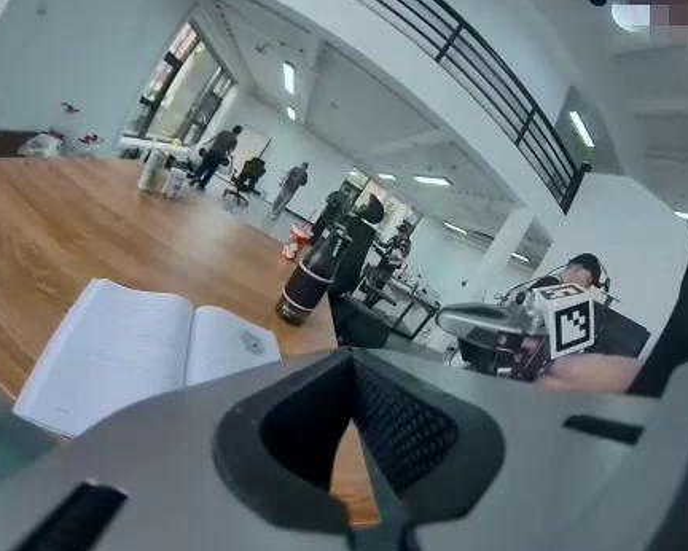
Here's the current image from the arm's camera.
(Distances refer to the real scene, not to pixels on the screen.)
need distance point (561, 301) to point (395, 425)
0.28 m

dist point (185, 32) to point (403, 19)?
3.40 m

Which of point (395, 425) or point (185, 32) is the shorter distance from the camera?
point (395, 425)

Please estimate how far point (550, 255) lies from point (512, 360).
3.95 m

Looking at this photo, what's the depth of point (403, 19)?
1.63 m

